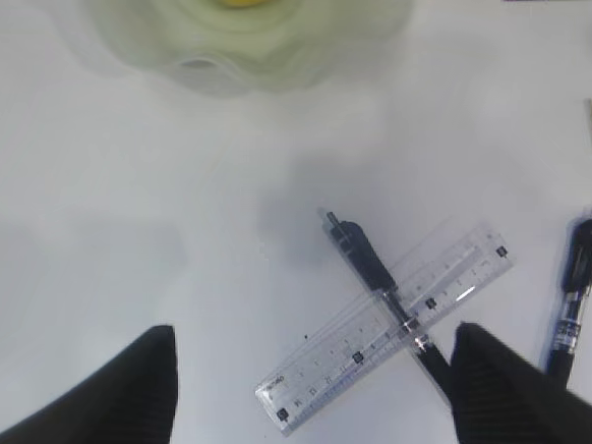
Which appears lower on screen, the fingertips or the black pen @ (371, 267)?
the fingertips
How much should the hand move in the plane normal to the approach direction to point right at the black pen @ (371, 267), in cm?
right: 3.4 cm, then down: 5.0 cm
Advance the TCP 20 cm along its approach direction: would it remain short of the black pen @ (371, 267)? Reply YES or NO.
NO
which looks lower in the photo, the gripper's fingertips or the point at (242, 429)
the point at (242, 429)
